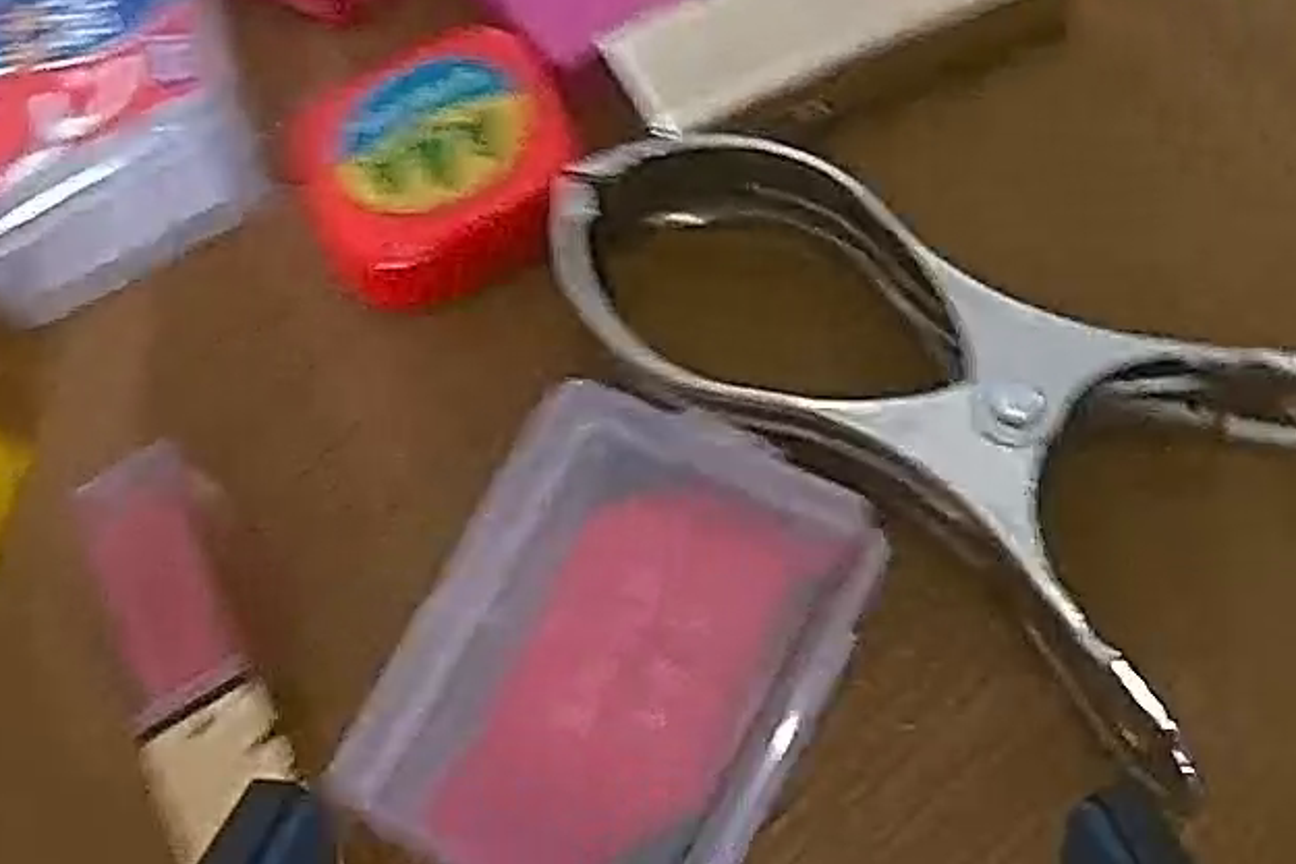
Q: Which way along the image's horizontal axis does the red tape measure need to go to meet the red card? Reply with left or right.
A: Right.
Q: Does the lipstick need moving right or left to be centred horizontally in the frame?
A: Right.
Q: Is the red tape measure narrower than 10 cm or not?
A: Yes.
